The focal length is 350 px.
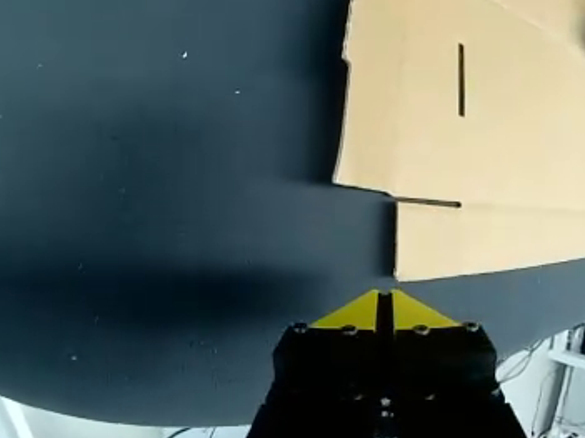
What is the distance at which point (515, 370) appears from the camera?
122.4 cm

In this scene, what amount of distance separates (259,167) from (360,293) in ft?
0.230

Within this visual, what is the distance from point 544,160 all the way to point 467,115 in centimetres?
7.5

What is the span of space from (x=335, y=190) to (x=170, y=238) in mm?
71

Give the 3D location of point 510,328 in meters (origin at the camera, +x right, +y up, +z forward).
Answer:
(0.131, -0.075, 0.184)

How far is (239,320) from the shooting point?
14.0 centimetres

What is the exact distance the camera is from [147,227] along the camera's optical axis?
12.9cm

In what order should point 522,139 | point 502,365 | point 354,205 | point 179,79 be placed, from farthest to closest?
1. point 502,365
2. point 522,139
3. point 354,205
4. point 179,79

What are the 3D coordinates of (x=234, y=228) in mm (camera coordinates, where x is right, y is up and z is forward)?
(-23, -4, 137)

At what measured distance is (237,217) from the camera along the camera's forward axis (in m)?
0.137

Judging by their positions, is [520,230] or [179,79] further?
[520,230]

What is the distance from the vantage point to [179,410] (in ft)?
0.442

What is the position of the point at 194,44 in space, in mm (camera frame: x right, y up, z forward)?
(-44, 67, 127)

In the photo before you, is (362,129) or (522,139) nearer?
(362,129)

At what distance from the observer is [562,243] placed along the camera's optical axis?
19.2 centimetres

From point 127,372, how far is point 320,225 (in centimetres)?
10.8

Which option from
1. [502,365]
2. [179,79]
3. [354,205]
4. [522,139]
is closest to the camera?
[179,79]

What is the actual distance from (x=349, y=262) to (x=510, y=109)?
0.135 m

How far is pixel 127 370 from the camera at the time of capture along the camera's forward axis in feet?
0.421

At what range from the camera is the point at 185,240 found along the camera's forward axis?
133 mm

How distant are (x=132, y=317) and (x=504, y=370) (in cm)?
154.3

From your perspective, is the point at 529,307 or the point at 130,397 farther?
the point at 529,307

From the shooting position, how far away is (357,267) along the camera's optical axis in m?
0.152
